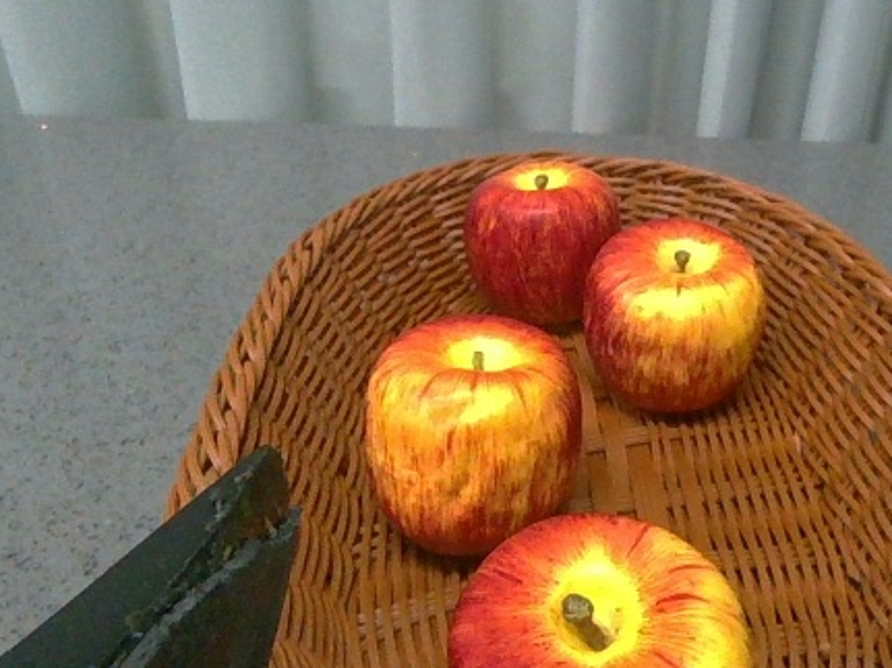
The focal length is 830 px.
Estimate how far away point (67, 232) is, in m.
0.483
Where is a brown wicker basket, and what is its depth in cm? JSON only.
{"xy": [826, 487], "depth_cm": 29.4}
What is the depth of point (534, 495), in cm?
24.3
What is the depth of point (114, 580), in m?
0.073
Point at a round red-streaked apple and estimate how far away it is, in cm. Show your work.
Location: (597, 635)
Endpoints: (450, 639), (750, 639)
Size in pixels = 750 - 450 = 300 px
Actual size: about 6.4 cm
Depth = focal length * actual size / size in pixels = 830 * 6.4 / 300 = 17.7 cm
